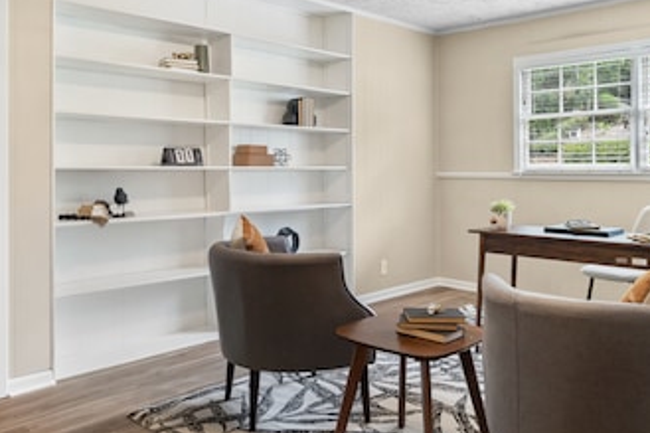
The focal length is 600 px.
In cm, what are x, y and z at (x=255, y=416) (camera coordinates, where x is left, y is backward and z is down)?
(32, -279, 91)

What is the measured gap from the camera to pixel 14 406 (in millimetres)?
3115

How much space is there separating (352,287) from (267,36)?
221 cm

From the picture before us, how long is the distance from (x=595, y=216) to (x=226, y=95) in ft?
10.4

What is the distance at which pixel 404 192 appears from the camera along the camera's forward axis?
18.7 ft

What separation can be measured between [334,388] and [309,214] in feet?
7.13

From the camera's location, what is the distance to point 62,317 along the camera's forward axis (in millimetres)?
3767

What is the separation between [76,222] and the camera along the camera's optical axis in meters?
3.55

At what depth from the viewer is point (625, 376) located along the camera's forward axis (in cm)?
161

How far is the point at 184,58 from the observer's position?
406 centimetres

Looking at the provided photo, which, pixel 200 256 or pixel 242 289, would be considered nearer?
pixel 242 289

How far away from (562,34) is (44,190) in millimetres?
4248

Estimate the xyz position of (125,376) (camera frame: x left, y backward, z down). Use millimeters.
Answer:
(1165, -3563, 928)

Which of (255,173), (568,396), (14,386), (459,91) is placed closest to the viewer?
(568,396)

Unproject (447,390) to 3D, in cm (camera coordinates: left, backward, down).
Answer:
(-66, -330, 94)

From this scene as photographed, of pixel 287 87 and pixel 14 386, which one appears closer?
pixel 14 386

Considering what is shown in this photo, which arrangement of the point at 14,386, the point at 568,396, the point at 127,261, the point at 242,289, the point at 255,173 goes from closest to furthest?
the point at 568,396 < the point at 242,289 < the point at 14,386 < the point at 127,261 < the point at 255,173

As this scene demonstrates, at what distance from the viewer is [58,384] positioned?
11.2 ft

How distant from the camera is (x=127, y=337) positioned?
410 cm

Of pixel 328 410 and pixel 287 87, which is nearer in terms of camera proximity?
pixel 328 410

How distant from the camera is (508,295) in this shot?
1784 mm

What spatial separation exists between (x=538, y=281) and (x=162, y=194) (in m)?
3.31

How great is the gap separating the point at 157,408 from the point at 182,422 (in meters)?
0.24
